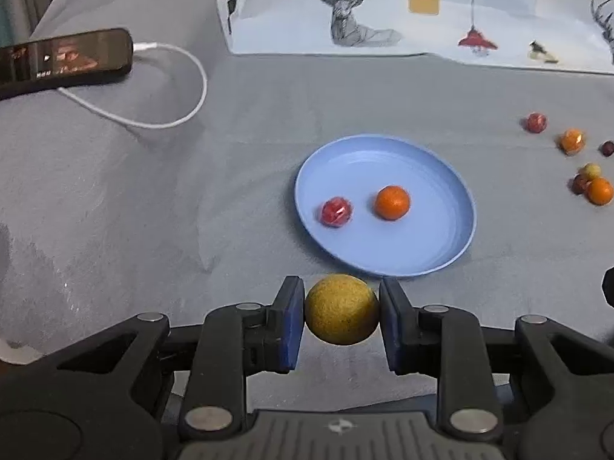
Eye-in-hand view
Question: To slip past the black phone without contact, should the gripper travel along the left or right part of the frame?
Answer: right

Question: Would it be a mistake to say the small orange fruit at pixel (393, 201) is bigger than the round pale-blue plastic plate at pixel (453, 226)?
Answer: yes

Question: Which half, top or bottom, does the black phone occupy after the frame is given a three-quarter turn clockwise?
Answer: bottom

Question: Is the round pale-blue plastic plate at pixel (453, 226)'s pixel x-coordinate greater than half the image width?
Answer: yes

Question: If the gripper ignored the item closer to the image's bottom edge, which of the black phone or the small orange fruit at pixel (393, 201) would it pick?
Answer: the black phone

